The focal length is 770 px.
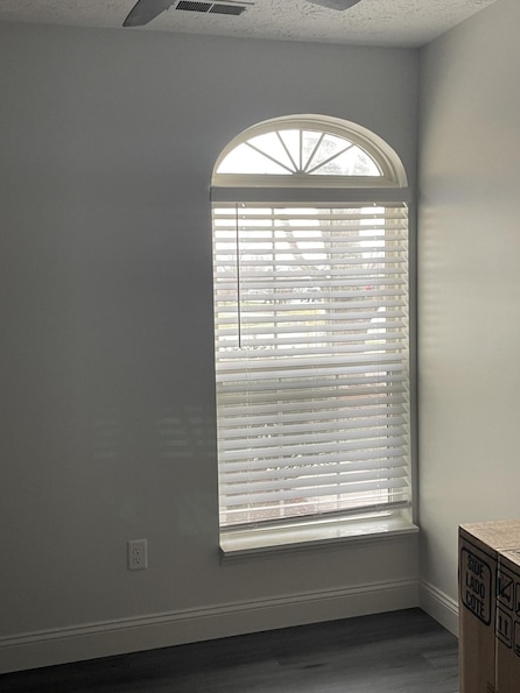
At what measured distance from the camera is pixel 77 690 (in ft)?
9.65

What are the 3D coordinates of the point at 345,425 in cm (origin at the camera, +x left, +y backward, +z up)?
(-39, -356, -36)

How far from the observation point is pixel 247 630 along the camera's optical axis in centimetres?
341

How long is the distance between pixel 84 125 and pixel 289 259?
3.38 ft

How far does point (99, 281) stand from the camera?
3132 mm

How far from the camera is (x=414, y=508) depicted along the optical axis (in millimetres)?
3673

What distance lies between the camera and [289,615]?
3.47 m

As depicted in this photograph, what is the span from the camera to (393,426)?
3.65 meters

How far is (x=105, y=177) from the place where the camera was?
10.2 feet

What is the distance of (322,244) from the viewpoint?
347 centimetres

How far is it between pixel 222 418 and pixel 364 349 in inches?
28.9

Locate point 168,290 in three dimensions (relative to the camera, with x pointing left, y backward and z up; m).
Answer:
(0.38, -3.22, 0.23)

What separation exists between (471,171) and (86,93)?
1.58m

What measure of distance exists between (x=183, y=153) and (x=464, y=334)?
1.40 metres

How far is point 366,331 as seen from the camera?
3.56 meters

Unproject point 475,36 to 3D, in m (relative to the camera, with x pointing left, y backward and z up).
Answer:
(-0.85, -3.07, 1.23)

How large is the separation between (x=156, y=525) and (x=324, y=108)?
6.40 ft

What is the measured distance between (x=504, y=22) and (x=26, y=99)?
1.84 m

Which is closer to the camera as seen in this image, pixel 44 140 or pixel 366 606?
pixel 44 140
